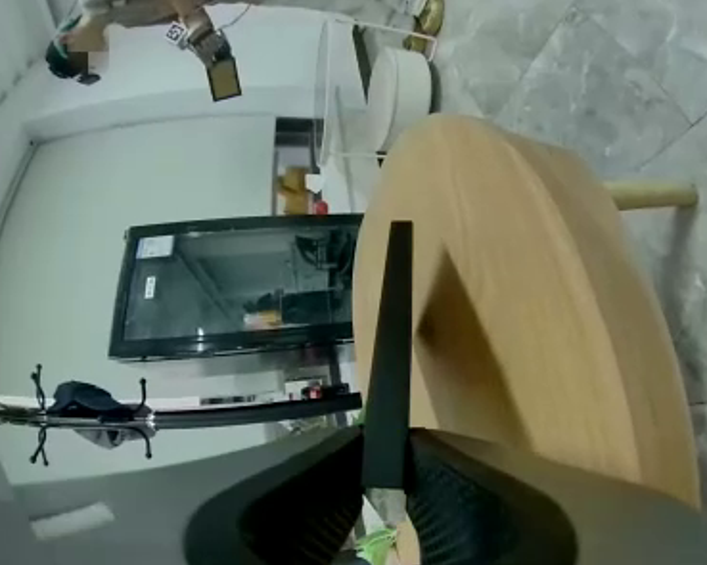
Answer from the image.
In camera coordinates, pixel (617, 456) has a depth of sixty-eight millimetres.
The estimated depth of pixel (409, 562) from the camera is three hundred fifteen millimetres.
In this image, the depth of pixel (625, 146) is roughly three hundred seventy-three millimetres.
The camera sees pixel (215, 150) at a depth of one thousand seven hundred eight millimetres.
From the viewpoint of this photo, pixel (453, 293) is one hundred eighty-eight millimetres away.
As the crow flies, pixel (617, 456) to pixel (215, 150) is two thousand one hundred fifteen millimetres.
